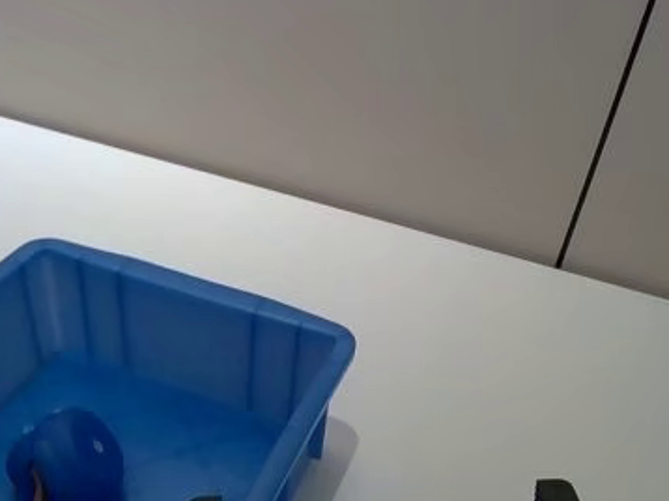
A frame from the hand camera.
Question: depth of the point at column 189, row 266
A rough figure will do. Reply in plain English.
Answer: 511mm from the camera.

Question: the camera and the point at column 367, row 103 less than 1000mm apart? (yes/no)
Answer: yes

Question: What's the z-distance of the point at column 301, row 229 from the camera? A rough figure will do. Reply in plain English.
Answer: Depth: 567mm.

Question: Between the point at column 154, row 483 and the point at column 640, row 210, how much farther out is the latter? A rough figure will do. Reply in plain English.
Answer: Looks like 171mm.

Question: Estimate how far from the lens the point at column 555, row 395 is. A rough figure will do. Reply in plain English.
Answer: Looks like 442mm.

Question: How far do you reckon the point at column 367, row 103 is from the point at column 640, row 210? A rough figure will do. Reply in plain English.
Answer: 212mm

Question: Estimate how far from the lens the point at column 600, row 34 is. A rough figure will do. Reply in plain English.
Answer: Around 476mm.

